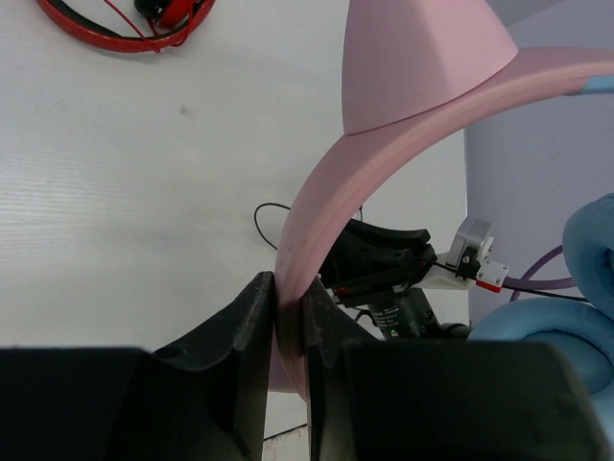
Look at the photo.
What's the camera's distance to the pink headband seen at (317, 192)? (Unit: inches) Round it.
I'd estimate 4 inches.
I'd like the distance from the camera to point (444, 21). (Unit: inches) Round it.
The camera is 4 inches from point (444, 21).
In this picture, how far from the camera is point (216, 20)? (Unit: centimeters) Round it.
Maybe 49 centimeters.
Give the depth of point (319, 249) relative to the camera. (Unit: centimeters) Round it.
I'd say 11 centimeters.
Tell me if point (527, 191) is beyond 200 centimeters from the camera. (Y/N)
N
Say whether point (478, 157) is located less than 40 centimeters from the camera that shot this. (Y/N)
N
